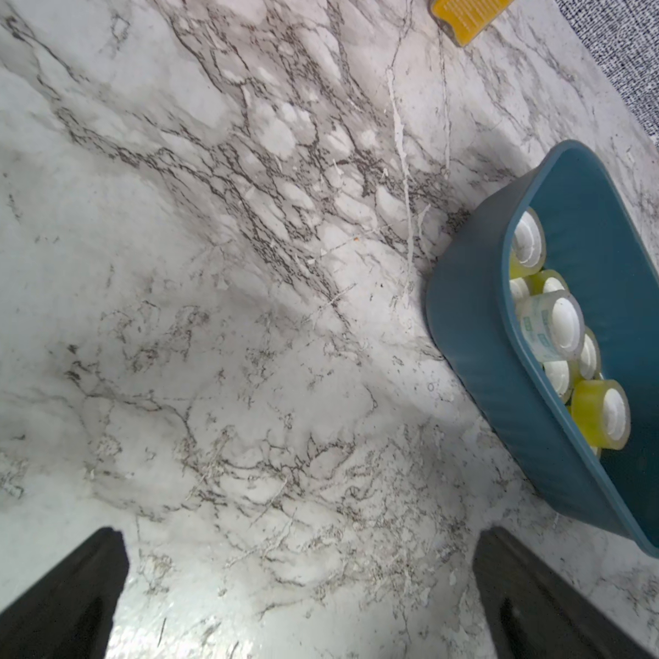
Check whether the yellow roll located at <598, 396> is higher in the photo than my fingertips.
Yes.
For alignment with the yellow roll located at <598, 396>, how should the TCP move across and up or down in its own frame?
Right 220 mm, down 69 mm.
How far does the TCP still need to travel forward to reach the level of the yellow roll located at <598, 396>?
Approximately 156 mm.
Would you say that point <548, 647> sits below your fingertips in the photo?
Yes.
